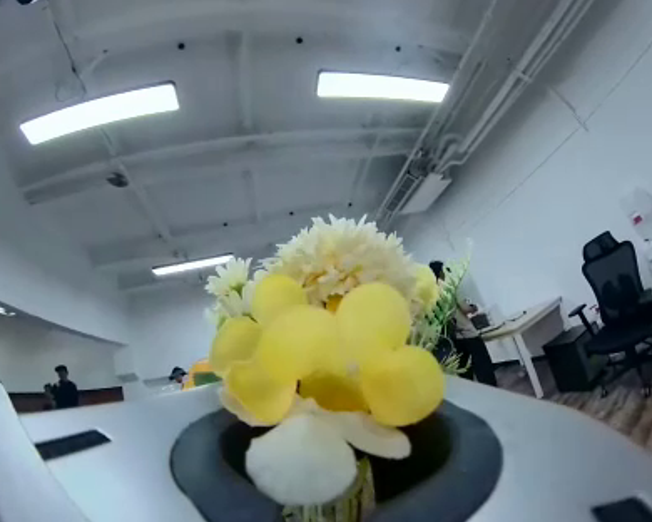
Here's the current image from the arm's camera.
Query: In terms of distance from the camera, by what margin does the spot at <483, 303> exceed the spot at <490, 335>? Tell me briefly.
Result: By about 126 centimetres.
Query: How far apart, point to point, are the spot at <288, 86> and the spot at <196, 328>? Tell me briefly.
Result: Best guess: 461 centimetres.
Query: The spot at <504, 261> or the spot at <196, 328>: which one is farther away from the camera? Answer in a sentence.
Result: The spot at <196, 328> is the farther one.
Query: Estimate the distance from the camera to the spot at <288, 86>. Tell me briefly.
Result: About 246 centimetres from the camera.
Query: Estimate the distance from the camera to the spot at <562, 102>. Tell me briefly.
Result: 188 centimetres from the camera.
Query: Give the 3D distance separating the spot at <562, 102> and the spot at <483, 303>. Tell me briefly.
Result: 317 centimetres
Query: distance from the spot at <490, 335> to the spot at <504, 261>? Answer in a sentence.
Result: My estimate is 136 centimetres.
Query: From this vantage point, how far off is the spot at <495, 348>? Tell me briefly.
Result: About 381 centimetres.
